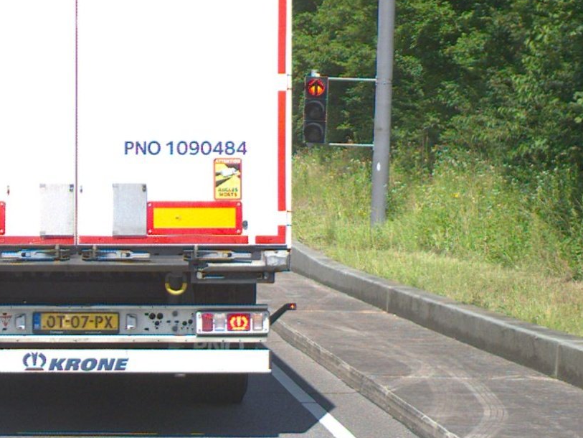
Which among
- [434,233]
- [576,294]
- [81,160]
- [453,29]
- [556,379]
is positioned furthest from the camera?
[453,29]

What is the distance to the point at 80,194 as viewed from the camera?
48.2ft

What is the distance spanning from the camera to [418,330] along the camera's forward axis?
25628 millimetres

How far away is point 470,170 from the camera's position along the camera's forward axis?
44901 mm

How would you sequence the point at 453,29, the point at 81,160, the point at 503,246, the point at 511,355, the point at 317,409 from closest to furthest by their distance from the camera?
the point at 81,160 < the point at 317,409 < the point at 511,355 < the point at 503,246 < the point at 453,29

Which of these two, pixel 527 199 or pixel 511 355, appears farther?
pixel 527 199

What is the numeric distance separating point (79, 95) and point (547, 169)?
77.0 feet

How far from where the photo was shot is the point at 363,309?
97.6 ft

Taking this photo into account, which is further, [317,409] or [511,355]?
[511,355]

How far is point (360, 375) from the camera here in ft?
66.4

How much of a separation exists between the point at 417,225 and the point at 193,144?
2534 cm

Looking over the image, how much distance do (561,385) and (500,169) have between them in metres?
22.5

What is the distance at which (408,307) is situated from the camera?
28.9 metres

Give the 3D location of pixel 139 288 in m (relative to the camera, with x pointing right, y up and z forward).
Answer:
(-1.10, -0.50, 17.78)

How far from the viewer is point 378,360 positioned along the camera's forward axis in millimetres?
21092

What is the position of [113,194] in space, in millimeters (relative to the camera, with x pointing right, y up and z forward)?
(-1064, 148, 14679)

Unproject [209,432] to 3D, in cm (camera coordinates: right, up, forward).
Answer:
(-52, -136, 1579)

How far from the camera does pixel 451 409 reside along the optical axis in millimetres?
16455

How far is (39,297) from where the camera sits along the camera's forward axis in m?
16.3

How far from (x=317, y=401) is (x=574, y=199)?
15001 mm

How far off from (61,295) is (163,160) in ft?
7.16

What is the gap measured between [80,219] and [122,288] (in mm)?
3191

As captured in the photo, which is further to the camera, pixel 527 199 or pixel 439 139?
pixel 439 139
